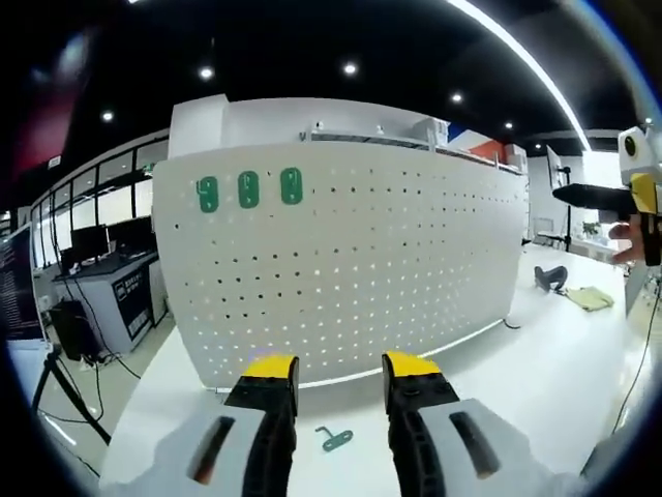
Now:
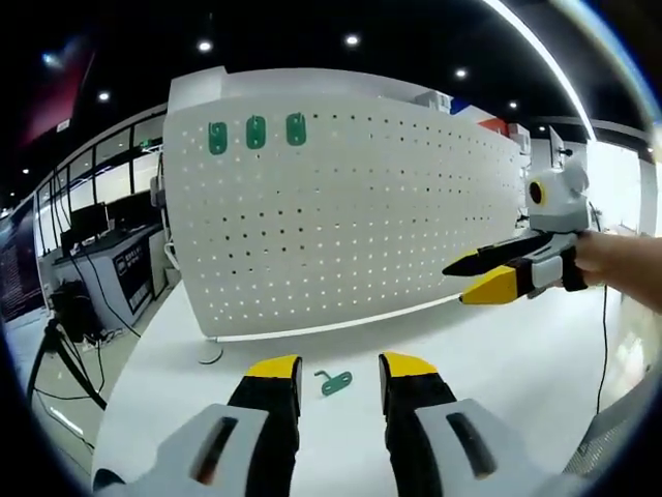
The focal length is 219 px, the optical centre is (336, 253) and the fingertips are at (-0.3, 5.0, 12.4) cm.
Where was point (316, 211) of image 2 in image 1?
[314, 273]
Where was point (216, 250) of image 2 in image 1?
[213, 310]
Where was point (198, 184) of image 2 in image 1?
[189, 244]
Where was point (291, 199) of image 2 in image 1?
[287, 262]
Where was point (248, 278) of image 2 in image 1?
[247, 337]
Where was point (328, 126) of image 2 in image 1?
[325, 181]
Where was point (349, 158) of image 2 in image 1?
[347, 217]
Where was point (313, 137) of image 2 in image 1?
[310, 194]
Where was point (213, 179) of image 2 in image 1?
[205, 239]
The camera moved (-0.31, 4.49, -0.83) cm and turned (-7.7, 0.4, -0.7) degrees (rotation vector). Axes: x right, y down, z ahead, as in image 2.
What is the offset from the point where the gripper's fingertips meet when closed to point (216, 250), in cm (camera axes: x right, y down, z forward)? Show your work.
Match in image 1: (213, 310)
Lens distortion: too large to triangulate
Depth ≈ 27.3 cm
Right of the camera ≈ -16.8 cm
Down from the camera ≈ -0.5 cm
From the fingertips = (right, down, depth) - fingertips = (-16.8, -0.5, 27.3) - (-0.3, 5.0, 12.4) = (-16.5, -5.5, 14.9) cm
Would the fingertips close on that exact spot? no
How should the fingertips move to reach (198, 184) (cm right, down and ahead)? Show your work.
Match in image 1: (189, 244)
Lens distortion: too large to triangulate
Depth ≈ 23.7 cm
Right of the camera ≈ -18.3 cm
Down from the camera ≈ -9.0 cm
From the fingertips = (right, down, depth) - fingertips = (-18.3, -9.0, 23.7) - (-0.3, 5.0, 12.4) = (-18.0, -14.0, 11.3) cm
Would the fingertips close on that exact spot? no
